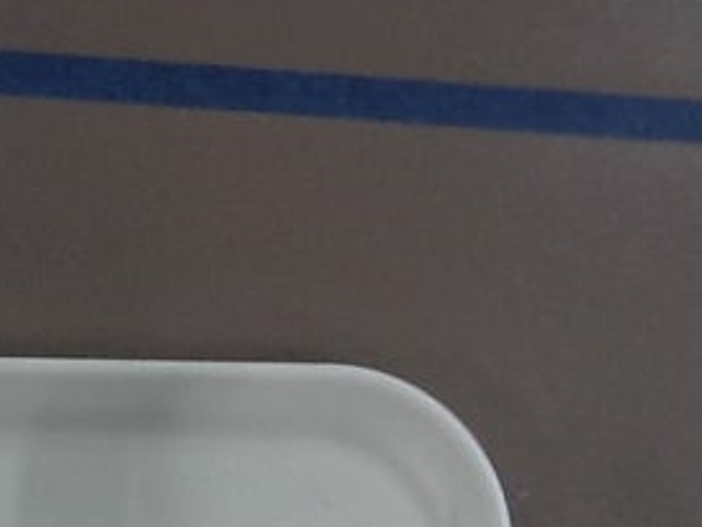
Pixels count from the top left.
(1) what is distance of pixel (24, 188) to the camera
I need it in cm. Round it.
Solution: 24 cm
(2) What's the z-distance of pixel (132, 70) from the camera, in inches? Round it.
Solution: 10 in
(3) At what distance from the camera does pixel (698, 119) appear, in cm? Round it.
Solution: 26 cm
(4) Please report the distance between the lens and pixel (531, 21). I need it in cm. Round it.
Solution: 27 cm
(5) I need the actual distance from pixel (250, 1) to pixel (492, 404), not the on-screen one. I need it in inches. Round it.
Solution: 4 in
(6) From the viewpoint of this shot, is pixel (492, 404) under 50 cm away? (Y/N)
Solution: Y
